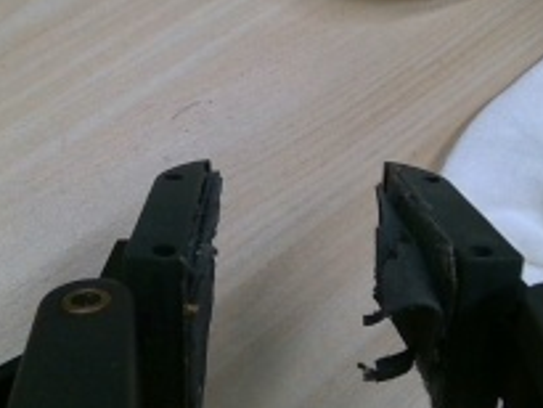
Input: How far apart are point x=456, y=393 and point x=356, y=274 in real space, point to point in inches? Tell me briefly.
Output: 2.3 in
Input: Report the depth value at point x=189, y=213. [inches] Tell me briefly.
Output: 3.3 in, roughly.
Input: Is point x=456, y=393 nearer to the camera than point x=356, y=274, or the other way round? Answer in a sentence.
Output: It's point x=456, y=393.
Input: How far back from the lens is point x=279, y=213 in inches? Tell me briefly.
Output: Looks like 5.6 in.
Input: What is the Euclidean distance between point x=189, y=213 and point x=279, y=213 in inches? Tell me briefly.
Output: 2.3 in or so.
Input: Looking at this photo, what's the depth of point x=517, y=176 in inches? Tell me briefly.
Output: 6.2 in or so.
Input: What's the straight distance from point x=517, y=176 over to point x=168, y=51 in inches? Answer in a sentence.
Output: The distance is about 4.0 in.
